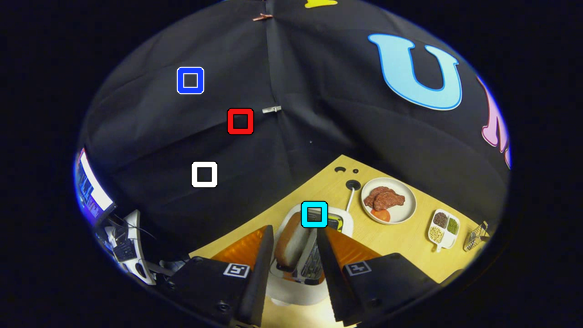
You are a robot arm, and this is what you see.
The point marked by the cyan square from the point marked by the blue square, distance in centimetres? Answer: 68.2 cm
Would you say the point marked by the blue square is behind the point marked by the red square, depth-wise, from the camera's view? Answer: no
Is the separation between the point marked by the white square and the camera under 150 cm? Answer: yes
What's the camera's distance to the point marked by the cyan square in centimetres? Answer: 25.2 cm
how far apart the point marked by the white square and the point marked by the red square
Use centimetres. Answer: 33.7 cm
